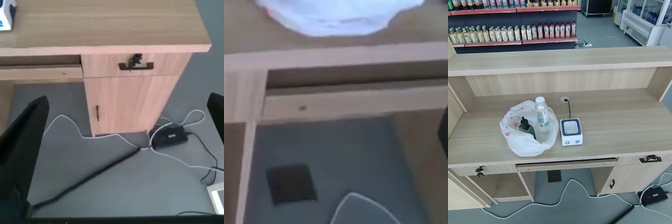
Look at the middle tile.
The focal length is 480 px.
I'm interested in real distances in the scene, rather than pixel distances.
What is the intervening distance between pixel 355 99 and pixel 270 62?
164 mm

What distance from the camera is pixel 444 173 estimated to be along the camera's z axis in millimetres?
1217

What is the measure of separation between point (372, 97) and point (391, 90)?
2.6 centimetres

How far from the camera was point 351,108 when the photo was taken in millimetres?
709

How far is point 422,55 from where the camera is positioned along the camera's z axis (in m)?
0.63

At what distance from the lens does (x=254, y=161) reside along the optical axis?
4.130 feet

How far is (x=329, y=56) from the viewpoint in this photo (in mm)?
592

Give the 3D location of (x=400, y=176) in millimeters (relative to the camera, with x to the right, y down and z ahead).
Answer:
(158, 170, 1344)

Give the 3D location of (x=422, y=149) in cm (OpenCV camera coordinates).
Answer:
(20.2, 9.6, 129.3)

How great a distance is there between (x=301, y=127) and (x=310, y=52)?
78.8 centimetres

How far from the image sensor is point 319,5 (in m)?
0.56

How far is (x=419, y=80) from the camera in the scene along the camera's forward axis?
72.7 cm

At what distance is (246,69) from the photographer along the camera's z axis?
571mm

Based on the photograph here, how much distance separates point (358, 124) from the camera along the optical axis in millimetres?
1417

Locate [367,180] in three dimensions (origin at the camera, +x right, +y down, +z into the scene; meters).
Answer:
(0.076, 0.179, 1.312)
